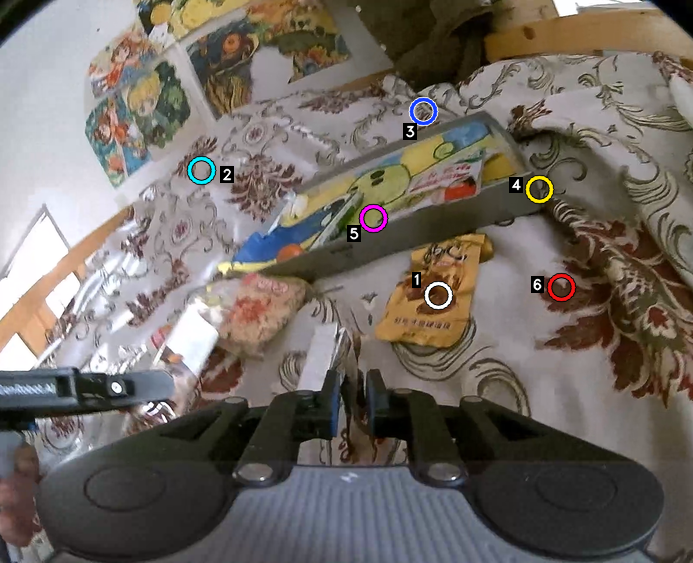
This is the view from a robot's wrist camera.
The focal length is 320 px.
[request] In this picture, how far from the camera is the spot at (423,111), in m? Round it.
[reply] about 0.52 m
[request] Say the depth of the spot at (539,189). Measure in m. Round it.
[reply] about 0.22 m
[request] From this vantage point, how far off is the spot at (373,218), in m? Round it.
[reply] about 0.37 m
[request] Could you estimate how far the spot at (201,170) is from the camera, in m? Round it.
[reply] about 0.66 m
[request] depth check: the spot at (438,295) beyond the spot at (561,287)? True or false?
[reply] true
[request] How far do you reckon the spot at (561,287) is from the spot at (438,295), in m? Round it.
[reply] about 0.08 m
